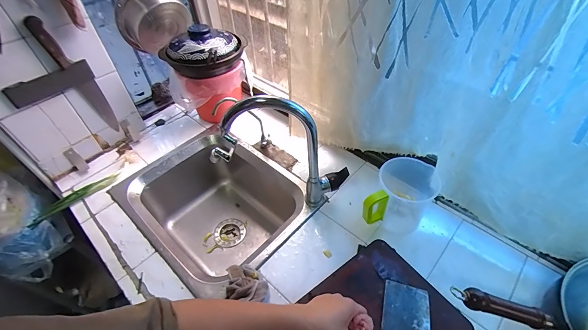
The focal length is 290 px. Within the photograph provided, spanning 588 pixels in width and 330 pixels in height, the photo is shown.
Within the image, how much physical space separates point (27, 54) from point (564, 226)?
120.4 cm

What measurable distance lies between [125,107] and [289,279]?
73.7 cm

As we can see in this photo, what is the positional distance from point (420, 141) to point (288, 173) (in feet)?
1.215

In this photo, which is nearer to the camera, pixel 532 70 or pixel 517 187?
pixel 532 70

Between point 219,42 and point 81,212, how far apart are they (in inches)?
23.99

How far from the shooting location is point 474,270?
66.6 cm

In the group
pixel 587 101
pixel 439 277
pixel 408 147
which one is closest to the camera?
pixel 587 101

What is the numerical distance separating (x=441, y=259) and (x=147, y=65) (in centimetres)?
108.6

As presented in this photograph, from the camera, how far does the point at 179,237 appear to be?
0.957m

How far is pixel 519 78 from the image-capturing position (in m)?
0.478

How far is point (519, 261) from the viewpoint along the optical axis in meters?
0.672

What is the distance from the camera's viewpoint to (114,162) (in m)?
0.907

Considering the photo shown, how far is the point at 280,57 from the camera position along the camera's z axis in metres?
0.918

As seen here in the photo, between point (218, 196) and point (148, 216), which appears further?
point (218, 196)

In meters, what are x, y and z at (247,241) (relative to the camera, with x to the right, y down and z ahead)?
(-0.150, 0.246, 0.943)

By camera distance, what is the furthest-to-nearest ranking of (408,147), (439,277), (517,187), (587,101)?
(408,147) → (439,277) → (517,187) → (587,101)

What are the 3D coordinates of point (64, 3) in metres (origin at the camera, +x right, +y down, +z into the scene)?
(-0.523, -0.370, 0.667)

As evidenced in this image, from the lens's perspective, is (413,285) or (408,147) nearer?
(413,285)

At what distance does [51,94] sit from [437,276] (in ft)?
3.427

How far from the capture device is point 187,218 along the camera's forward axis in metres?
0.994

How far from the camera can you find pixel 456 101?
58.2 centimetres

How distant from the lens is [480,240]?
0.712 meters

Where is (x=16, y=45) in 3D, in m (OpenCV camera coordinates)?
(-0.637, -0.274, 0.671)
